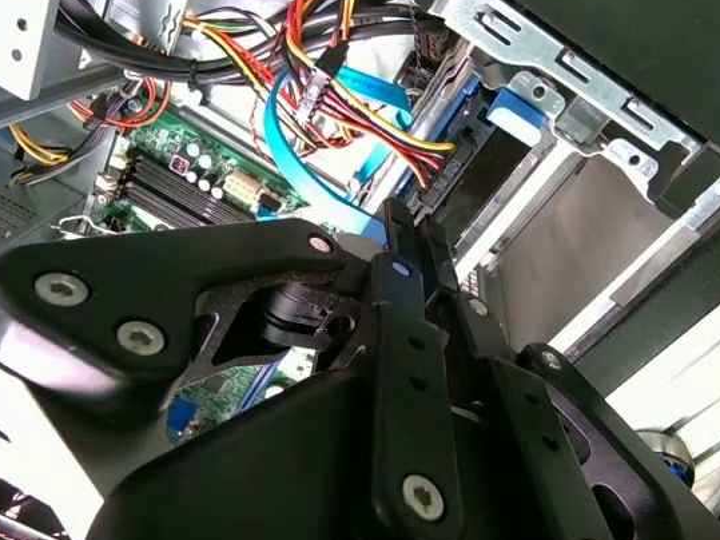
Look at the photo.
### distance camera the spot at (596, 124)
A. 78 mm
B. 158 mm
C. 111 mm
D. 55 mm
B

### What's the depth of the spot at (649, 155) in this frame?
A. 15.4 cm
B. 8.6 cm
A

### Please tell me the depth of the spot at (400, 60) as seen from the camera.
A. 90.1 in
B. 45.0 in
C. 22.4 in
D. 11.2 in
D

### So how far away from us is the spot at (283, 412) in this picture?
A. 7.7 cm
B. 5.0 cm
A

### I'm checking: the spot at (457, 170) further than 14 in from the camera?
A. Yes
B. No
B

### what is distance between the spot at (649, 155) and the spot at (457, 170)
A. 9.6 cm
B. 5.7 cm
B

